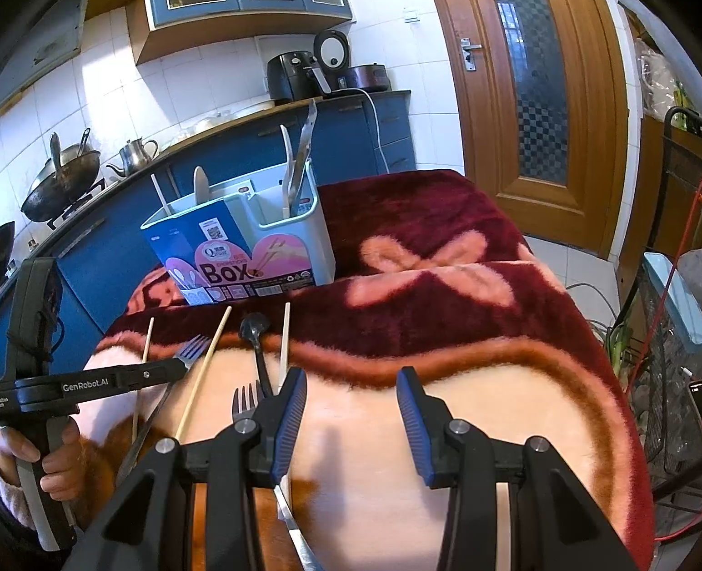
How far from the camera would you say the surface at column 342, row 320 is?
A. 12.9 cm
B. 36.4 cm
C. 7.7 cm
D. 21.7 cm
D
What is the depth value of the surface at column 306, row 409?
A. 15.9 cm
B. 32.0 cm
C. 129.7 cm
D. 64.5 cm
A
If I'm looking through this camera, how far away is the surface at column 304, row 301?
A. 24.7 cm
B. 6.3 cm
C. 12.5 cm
A
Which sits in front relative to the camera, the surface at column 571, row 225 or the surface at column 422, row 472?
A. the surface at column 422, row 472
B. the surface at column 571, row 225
A
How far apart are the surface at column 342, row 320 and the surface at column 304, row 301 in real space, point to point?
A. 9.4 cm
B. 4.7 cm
B
